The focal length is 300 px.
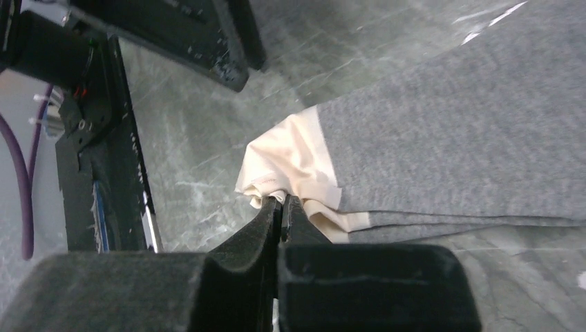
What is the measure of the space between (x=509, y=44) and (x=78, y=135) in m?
0.375

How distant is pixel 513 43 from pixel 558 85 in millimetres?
26

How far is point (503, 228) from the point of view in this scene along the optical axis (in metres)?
0.132

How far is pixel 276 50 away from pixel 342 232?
13.7 centimetres

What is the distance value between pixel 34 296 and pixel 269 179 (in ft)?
0.440

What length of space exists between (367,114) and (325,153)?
0.101 ft

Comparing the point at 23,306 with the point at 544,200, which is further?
the point at 544,200

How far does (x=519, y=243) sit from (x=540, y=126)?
0.051 m

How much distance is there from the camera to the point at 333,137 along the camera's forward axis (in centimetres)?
16.7

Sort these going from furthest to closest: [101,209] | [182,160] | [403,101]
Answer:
[101,209] → [182,160] → [403,101]

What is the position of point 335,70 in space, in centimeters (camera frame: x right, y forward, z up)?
(2.3, 18.9, 5.9)

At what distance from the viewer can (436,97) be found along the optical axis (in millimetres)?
144

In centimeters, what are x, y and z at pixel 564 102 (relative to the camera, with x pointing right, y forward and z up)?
(11.1, 12.4, 2.6)

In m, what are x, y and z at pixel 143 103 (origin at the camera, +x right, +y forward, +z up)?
(-0.148, 0.285, 0.058)

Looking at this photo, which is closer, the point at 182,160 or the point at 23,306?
the point at 23,306

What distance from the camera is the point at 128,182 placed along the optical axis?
0.271 meters

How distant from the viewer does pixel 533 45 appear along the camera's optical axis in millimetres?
130

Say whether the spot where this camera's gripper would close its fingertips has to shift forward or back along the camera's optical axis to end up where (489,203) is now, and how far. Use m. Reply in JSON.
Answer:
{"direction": "back", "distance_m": 0.022}

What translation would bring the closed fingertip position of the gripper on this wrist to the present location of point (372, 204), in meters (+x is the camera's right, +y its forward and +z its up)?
(0.043, 0.002, -0.001)

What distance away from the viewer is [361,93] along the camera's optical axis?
16.2cm

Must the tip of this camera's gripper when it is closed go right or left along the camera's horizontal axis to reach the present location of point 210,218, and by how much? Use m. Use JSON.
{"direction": "left", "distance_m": 0.058}

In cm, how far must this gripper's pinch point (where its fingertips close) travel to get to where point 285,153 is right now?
3.4

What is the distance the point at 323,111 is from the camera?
171mm

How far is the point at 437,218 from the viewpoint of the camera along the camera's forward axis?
138mm

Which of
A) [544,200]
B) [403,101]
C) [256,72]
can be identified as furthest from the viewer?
[256,72]

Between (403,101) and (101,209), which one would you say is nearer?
(403,101)

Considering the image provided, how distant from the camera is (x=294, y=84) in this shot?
0.664ft
